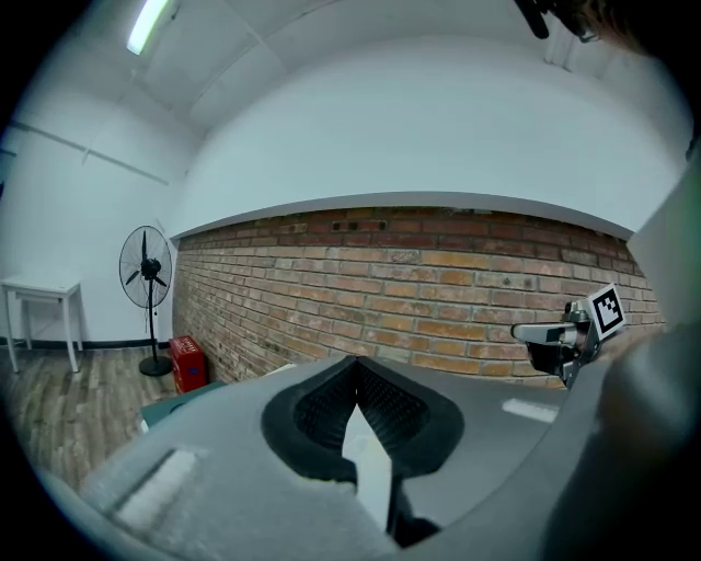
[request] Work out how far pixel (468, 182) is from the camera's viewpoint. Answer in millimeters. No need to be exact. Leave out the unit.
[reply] 373
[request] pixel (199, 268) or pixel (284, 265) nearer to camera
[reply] pixel (284, 265)
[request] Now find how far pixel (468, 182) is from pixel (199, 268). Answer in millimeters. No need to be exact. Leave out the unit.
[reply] 1843
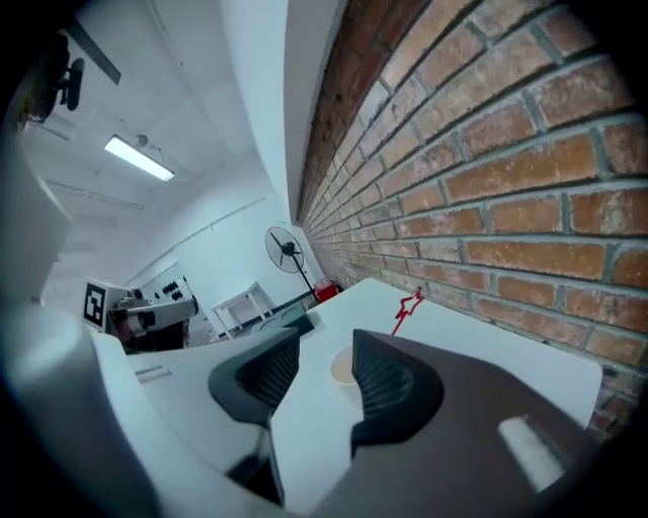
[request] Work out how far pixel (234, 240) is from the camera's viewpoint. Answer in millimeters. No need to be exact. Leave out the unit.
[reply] 2633
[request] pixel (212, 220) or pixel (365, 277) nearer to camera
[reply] pixel (365, 277)
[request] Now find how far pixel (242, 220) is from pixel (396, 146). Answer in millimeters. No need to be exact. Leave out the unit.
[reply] 2951
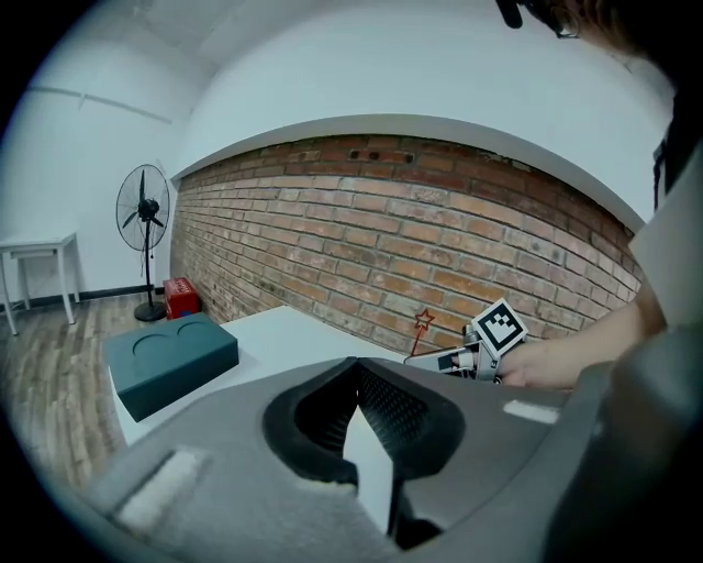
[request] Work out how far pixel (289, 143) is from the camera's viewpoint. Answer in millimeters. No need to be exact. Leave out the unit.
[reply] 611
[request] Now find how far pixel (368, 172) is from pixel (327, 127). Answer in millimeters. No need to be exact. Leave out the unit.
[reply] 212
